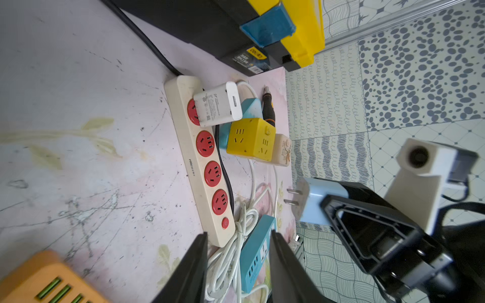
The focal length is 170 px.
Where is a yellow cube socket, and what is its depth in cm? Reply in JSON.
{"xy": [251, 134], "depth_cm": 26.5}
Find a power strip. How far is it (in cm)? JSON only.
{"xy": [196, 137], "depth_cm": 23.9}
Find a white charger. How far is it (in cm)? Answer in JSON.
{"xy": [218, 103], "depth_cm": 21.9}
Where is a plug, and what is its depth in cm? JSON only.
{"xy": [312, 190], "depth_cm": 16.7}
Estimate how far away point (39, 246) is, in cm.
13.4
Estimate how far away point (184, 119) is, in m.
0.231
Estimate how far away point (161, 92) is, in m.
0.232
